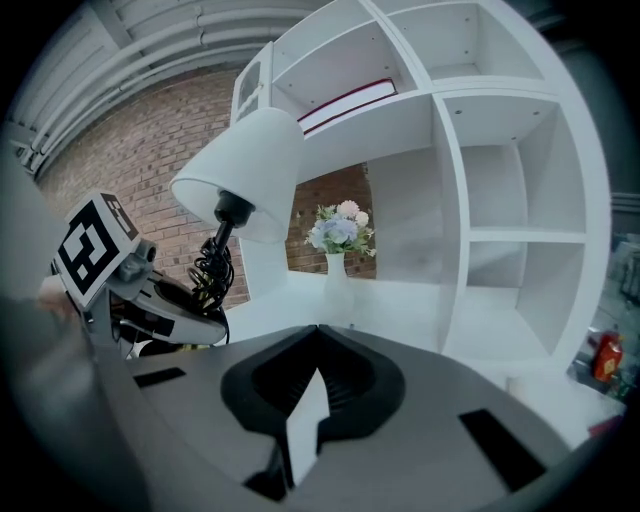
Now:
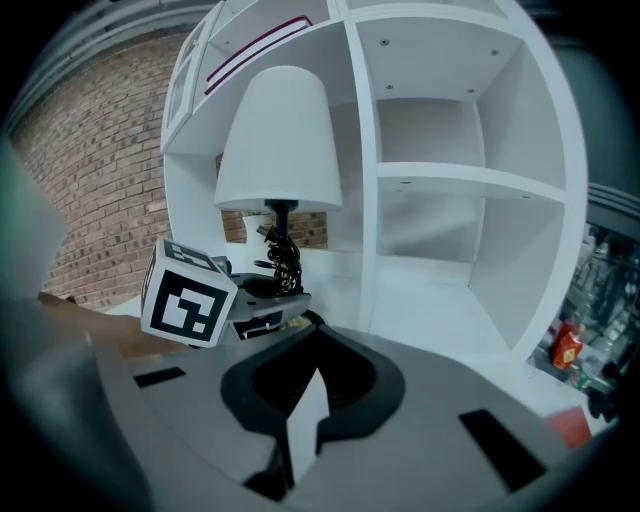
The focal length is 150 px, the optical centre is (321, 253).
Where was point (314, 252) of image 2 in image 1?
[381, 283]
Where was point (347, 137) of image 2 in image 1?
[395, 171]
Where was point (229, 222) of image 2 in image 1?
[289, 251]
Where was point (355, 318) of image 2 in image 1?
[432, 341]
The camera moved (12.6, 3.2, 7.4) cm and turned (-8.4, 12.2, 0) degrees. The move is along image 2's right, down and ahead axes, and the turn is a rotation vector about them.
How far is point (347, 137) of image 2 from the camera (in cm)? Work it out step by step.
Match in image 1: (395, 171)
Lens distortion: too large to triangulate
Depth ≈ 69.4 cm
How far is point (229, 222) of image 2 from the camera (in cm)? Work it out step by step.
Match in image 1: (289, 251)
Lens distortion: too large to triangulate
Depth ≈ 74.4 cm
